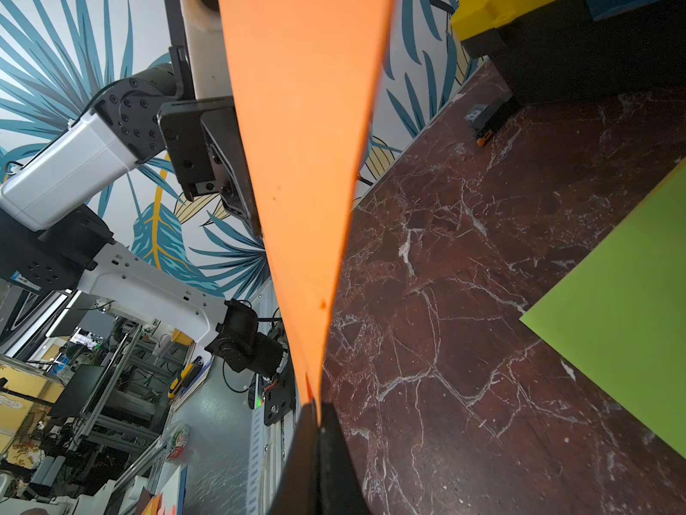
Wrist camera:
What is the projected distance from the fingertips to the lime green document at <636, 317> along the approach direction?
11.0 centimetres
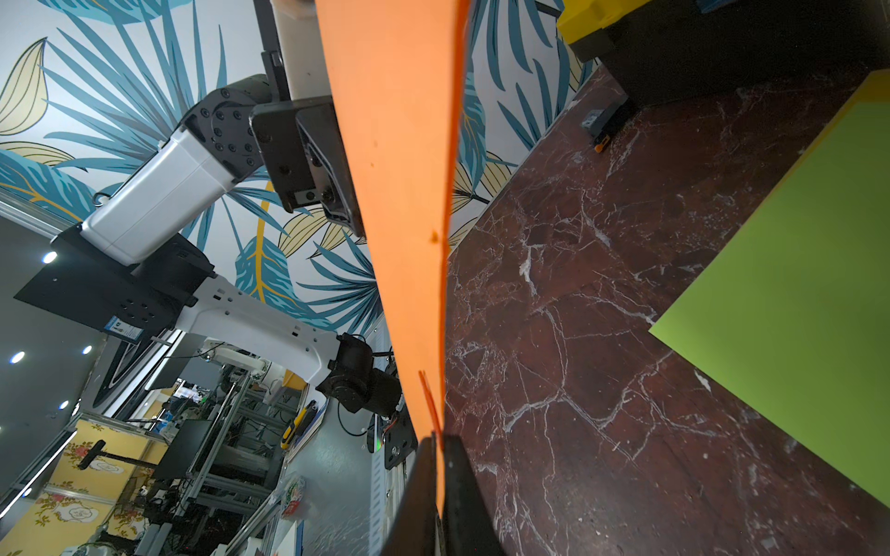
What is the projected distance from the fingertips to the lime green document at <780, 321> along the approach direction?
11.4 centimetres
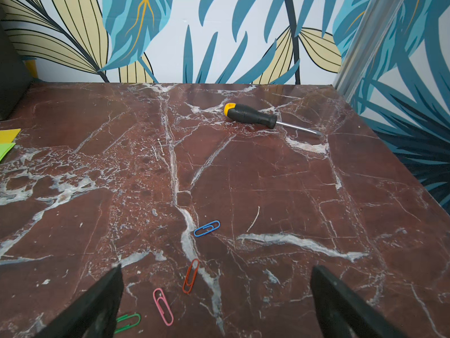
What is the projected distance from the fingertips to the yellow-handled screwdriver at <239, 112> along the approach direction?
25.4 centimetres
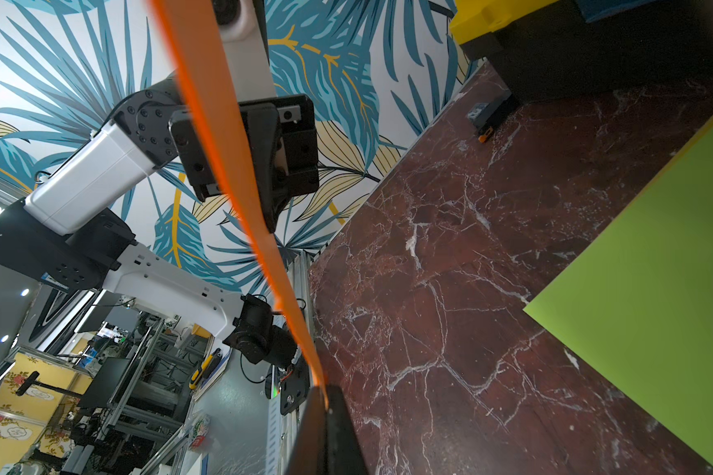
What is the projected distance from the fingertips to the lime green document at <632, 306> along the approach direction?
10.8 centimetres
